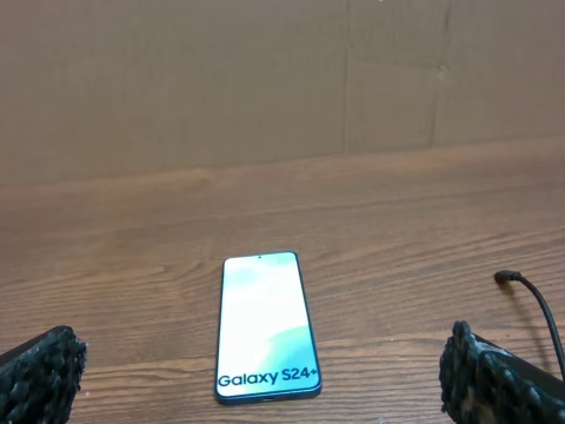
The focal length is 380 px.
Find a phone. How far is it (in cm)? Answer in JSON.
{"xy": [267, 358], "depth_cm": 28.1}
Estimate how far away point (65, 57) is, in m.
0.532
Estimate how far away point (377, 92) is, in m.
0.583
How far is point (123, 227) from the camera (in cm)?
47.6
